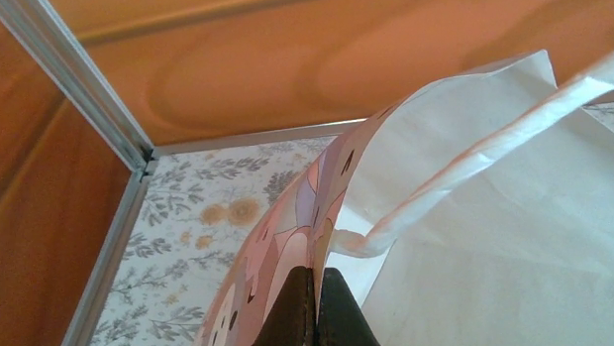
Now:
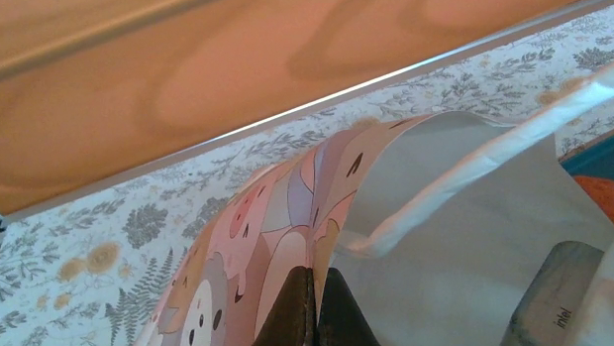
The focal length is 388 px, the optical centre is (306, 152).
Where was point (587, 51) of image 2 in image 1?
out of view
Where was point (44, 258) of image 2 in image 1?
[189, 196]
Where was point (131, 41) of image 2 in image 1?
[317, 6]
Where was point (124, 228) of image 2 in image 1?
[265, 189]
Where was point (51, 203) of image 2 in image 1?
[198, 145]
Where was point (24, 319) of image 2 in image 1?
[169, 248]
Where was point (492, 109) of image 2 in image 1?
out of view
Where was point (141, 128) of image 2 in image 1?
[296, 94]
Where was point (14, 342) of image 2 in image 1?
[159, 266]
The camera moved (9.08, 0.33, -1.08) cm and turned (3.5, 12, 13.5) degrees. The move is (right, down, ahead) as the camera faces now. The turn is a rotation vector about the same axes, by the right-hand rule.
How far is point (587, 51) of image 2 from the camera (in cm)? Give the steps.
In image 1: out of view, so can't triangulate
Depth: about 49.9 cm
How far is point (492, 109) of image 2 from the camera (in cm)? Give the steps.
In image 1: out of view, so can't triangulate
Depth: about 47.1 cm
